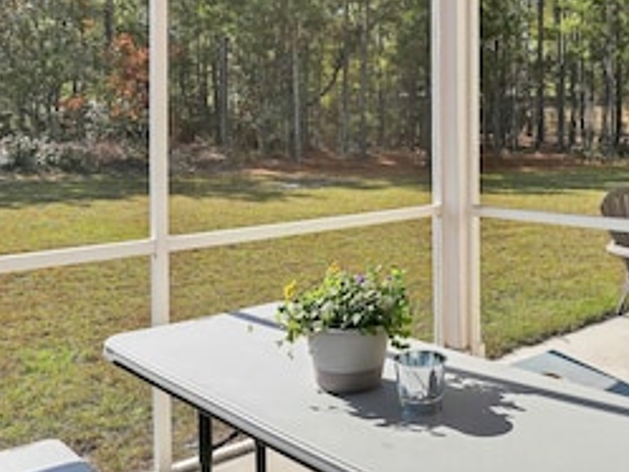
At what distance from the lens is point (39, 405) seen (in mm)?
3296

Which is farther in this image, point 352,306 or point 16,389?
point 16,389

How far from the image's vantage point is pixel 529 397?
2037 millimetres

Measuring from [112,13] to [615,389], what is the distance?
2324mm

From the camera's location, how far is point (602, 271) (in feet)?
13.4

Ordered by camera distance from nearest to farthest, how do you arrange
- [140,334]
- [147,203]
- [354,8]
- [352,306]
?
[352,306], [140,334], [147,203], [354,8]

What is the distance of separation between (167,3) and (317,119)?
935 millimetres

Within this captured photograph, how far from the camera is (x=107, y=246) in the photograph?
3292 mm

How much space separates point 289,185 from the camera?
3.88 meters

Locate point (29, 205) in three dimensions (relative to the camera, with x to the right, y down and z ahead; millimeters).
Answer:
(-1019, -127, 3164)

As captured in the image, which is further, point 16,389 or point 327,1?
point 327,1

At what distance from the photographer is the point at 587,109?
398 centimetres

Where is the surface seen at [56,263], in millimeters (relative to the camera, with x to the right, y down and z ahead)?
(-919, 85, 3178)

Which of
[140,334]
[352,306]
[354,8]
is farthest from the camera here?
[354,8]

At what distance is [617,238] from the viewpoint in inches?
155

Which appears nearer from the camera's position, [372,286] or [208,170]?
[372,286]

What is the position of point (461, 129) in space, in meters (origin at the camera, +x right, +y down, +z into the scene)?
(0.81, -0.59, 4.37)

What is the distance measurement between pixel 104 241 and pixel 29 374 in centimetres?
55

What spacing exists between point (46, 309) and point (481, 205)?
2.27 m

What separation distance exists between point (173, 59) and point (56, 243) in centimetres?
86

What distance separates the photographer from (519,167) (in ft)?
14.1

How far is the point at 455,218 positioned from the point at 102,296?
1.95 m

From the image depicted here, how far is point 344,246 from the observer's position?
13.7ft
